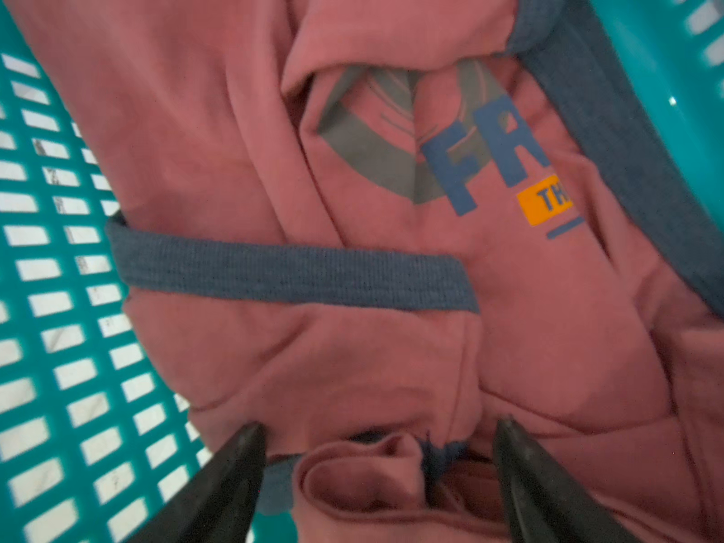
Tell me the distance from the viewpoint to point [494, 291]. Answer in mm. 118 mm
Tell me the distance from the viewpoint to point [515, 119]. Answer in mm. 114 mm
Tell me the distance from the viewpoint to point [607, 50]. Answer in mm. 106 mm
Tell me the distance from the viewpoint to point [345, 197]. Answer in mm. 114 mm
